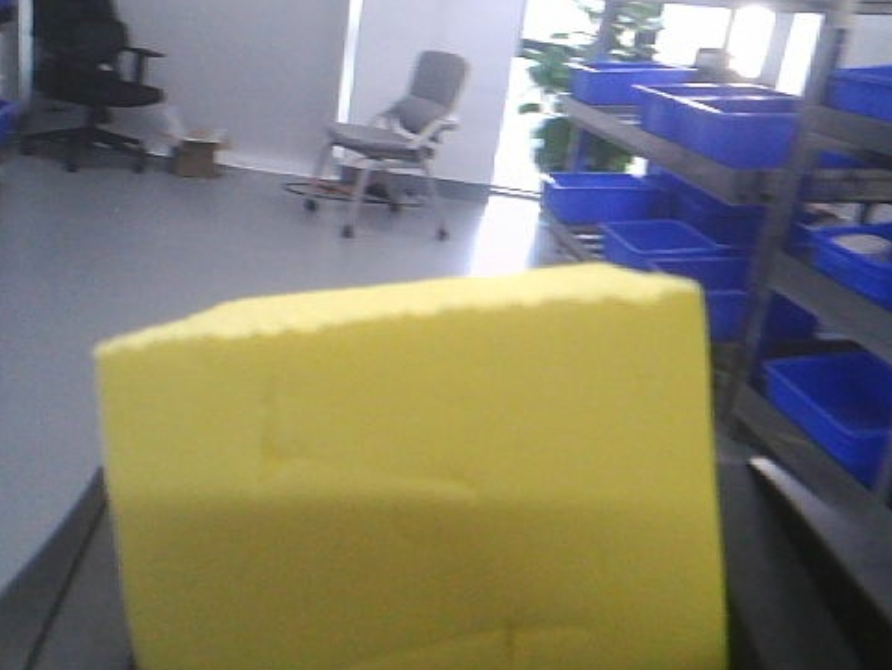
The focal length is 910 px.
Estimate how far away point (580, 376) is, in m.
0.075
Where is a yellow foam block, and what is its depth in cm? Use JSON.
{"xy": [408, 495], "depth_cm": 7.5}
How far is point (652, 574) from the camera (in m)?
0.077
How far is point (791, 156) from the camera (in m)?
2.611
